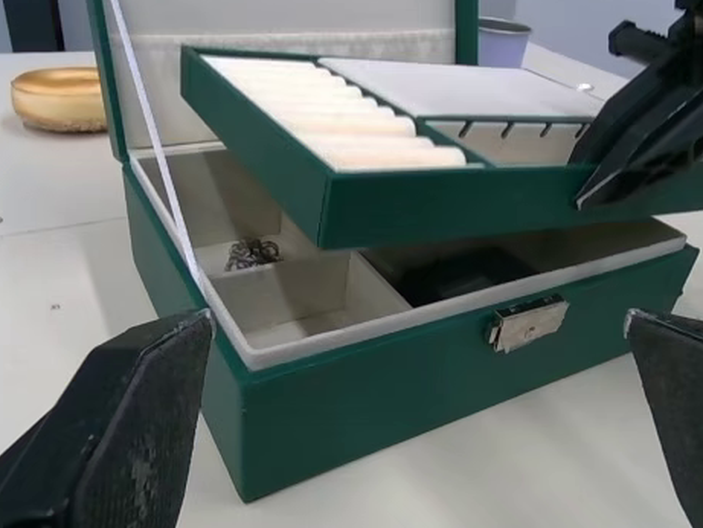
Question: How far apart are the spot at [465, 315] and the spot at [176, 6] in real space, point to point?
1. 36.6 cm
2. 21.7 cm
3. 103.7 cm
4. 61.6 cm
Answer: 2

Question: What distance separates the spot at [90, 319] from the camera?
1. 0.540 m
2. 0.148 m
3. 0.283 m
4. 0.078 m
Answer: 3

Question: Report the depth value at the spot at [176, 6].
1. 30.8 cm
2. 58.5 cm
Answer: 1

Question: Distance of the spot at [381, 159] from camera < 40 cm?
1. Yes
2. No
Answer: 1

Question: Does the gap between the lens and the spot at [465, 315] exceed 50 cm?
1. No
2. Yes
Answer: 1

